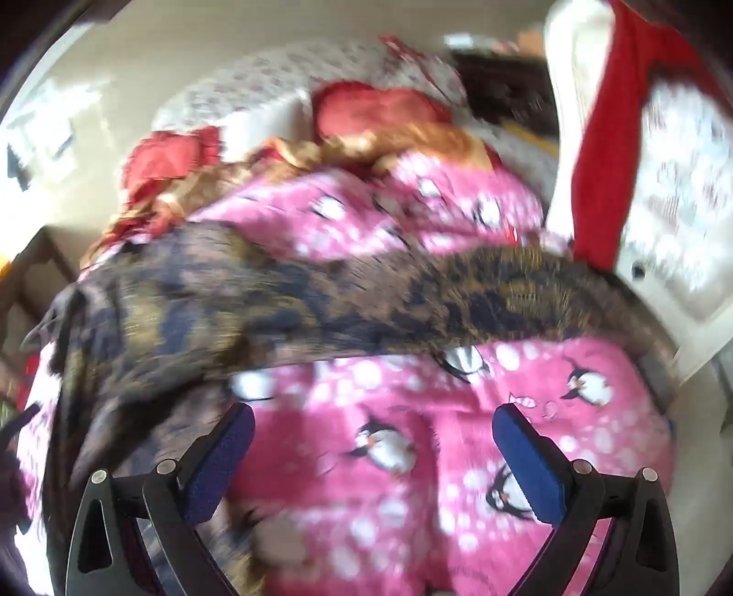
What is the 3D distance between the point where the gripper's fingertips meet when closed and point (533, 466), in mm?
78

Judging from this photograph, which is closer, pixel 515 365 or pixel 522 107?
pixel 515 365

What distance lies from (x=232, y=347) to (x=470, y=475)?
20.9cm

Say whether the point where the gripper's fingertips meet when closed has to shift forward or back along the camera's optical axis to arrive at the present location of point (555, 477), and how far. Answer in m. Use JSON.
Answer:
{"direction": "back", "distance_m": 0.071}

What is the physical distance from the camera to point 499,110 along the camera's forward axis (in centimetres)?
77.2

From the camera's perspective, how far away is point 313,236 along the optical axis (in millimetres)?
290

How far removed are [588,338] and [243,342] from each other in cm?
30.2

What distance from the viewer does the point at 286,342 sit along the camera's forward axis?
0.727 feet

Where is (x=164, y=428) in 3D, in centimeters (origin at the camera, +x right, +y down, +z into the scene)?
(-17.3, 8.8, 18.1)

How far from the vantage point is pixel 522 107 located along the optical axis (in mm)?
670

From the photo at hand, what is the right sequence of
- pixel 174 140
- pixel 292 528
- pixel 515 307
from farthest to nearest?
pixel 174 140 > pixel 515 307 > pixel 292 528

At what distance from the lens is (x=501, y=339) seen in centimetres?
21.4

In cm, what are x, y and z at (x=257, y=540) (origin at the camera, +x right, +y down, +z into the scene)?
(-7.2, 13.9, 13.2)

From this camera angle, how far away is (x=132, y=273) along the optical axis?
0.29 m

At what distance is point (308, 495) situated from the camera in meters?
0.16

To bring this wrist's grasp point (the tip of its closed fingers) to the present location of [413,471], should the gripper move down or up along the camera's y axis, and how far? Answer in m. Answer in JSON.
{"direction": "down", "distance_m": 0.062}

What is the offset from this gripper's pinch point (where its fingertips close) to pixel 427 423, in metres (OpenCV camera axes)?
(0.041, 0.034, 0.061)

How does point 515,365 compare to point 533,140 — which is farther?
point 533,140

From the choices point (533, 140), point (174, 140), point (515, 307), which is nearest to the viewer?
point (515, 307)

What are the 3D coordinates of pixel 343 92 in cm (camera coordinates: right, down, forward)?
(-8.1, -74.1, 67.5)

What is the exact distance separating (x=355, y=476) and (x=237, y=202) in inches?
14.39

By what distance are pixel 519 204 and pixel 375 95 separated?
67.0 cm

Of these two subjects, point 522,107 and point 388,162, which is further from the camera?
point 522,107

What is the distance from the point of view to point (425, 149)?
1.298ft

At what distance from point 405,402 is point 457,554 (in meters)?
0.12

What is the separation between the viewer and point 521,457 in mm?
79

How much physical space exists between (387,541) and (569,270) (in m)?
0.28
